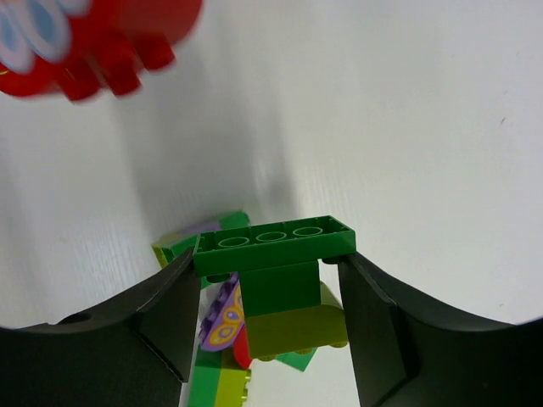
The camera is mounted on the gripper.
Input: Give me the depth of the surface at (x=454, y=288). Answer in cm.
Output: Its depth is about 29.0cm.
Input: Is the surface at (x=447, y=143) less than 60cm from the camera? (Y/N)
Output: Y
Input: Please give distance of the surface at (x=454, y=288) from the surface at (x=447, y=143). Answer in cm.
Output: Roughly 12.6cm.
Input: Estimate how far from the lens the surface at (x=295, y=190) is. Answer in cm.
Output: Estimated at 26.3cm.
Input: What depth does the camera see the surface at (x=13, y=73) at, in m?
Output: Roughly 0.088m.
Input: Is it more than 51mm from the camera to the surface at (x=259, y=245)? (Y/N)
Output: Y
